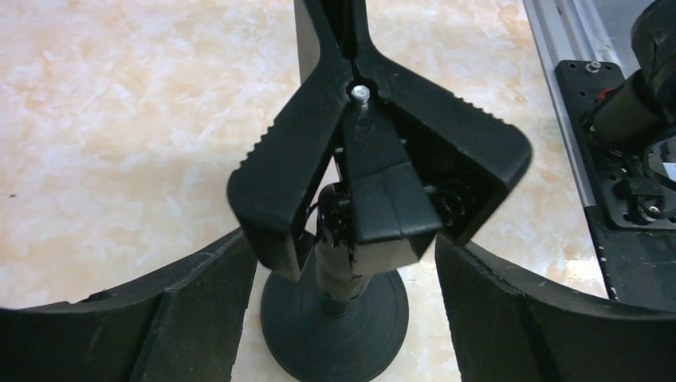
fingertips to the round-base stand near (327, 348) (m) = 0.127
